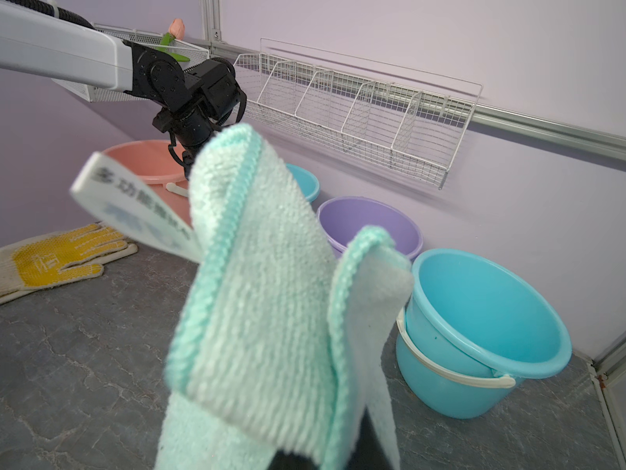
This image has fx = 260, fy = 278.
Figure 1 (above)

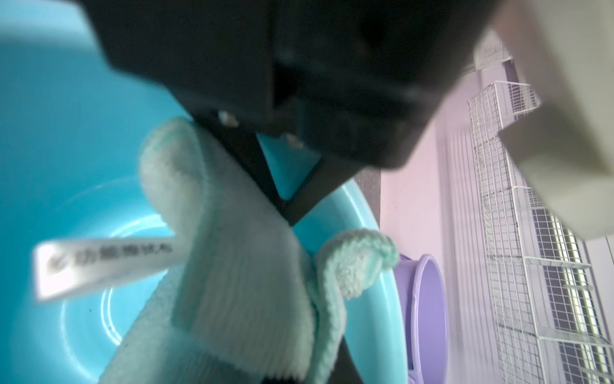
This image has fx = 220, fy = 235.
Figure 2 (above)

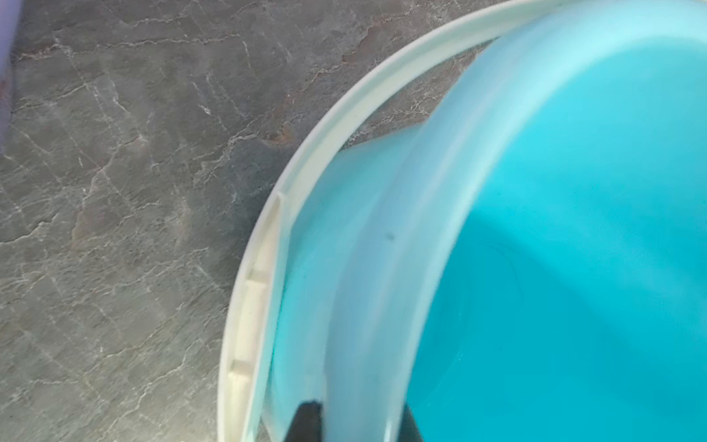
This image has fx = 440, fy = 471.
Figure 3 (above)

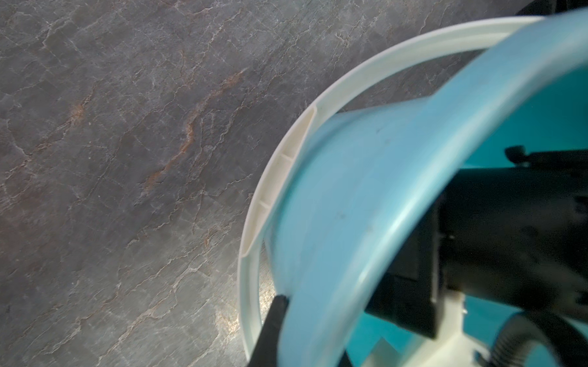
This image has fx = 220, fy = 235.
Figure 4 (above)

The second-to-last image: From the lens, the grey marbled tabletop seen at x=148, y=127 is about 23.8 centimetres away.
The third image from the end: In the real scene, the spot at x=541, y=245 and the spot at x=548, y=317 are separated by 12.9 centimetres, point to point.
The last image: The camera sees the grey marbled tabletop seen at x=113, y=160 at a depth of 23.6 centimetres.
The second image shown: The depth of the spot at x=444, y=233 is 56.9 centimetres.
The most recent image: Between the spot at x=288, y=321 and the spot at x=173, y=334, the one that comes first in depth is the spot at x=288, y=321.
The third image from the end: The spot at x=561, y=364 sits 39.7 centimetres from the camera.
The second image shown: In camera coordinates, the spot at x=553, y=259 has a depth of 43.6 centimetres.
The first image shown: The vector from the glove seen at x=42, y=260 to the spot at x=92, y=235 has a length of 9.5 centimetres.
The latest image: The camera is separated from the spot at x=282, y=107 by 27.2 centimetres.
